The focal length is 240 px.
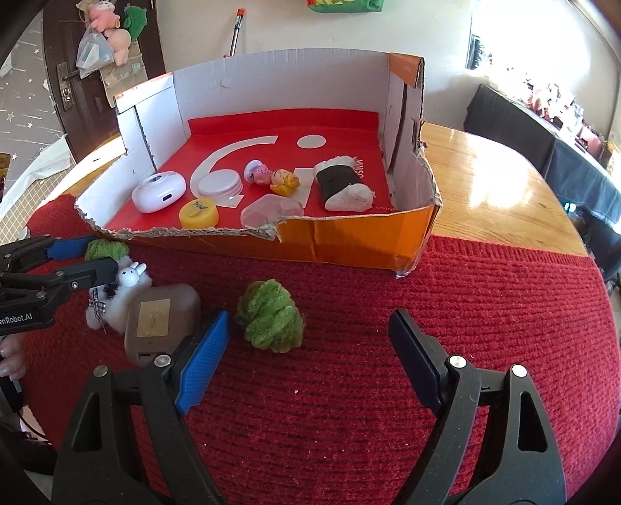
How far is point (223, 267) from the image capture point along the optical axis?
0.486 ft

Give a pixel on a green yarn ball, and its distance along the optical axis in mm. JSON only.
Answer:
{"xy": [101, 248], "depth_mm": 128}

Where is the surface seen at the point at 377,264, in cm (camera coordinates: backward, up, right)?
(-13.5, -1.0, 4.0)

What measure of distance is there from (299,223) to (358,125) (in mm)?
222

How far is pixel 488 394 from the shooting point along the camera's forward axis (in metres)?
0.050

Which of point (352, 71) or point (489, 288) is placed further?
point (352, 71)

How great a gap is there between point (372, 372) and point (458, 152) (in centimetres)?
30.2

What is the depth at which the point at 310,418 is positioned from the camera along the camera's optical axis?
0.091 metres

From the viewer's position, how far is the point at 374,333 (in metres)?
0.118

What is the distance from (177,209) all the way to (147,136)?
128mm

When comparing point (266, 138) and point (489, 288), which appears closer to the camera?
point (489, 288)

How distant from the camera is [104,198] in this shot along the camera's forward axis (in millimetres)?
170

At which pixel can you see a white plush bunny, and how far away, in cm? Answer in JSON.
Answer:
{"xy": [128, 289], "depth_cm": 12.1}

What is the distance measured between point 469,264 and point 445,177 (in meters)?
0.123

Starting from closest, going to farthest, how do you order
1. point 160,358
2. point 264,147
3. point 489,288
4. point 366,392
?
1. point 160,358
2. point 366,392
3. point 489,288
4. point 264,147

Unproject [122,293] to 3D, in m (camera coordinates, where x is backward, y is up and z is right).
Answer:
(-0.118, -0.029, -0.119)

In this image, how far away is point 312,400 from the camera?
9.7 centimetres

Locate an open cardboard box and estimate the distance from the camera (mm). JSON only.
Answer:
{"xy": [350, 240], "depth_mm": 107}

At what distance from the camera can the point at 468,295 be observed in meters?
0.126

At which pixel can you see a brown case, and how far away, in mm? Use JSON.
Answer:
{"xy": [161, 318], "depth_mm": 106}

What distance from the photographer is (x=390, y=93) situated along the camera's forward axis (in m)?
0.206
